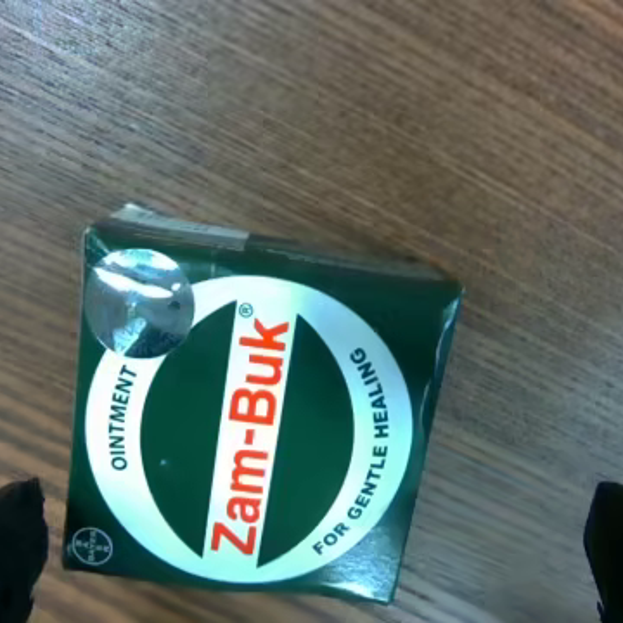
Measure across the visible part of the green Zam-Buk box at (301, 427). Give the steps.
Physical size ~ 6.0 cm
Opposite edges: (78, 382), (425, 453)
Apparent size = sqrt((425 - 78)**2 + (453 - 382)**2) = 354 px
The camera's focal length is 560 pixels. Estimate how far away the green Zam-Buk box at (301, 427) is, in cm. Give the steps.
Depth = focal length * physical size / apparent size = 560 * 6.0 / 354 = 9.5 cm
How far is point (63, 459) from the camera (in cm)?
12.3
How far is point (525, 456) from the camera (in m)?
0.128
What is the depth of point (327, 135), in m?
0.109
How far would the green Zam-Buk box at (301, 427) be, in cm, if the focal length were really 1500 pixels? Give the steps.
Depth = focal length * physical size / apparent size = 1500 * 6.0 / 354 = 25.4 cm
